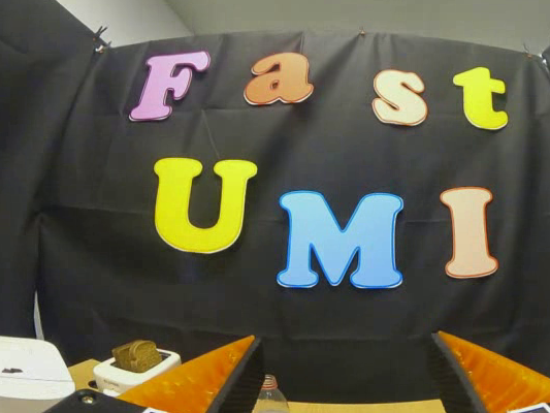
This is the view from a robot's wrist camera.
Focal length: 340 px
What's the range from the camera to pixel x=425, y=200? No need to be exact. Approximately 95 centimetres
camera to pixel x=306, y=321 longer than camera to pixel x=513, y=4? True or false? False
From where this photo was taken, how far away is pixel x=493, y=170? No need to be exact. Approximately 91 centimetres
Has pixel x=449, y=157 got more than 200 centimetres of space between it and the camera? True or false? False
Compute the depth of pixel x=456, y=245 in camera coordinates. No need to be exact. Approximately 88 centimetres
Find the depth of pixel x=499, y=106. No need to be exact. Approximately 96 centimetres
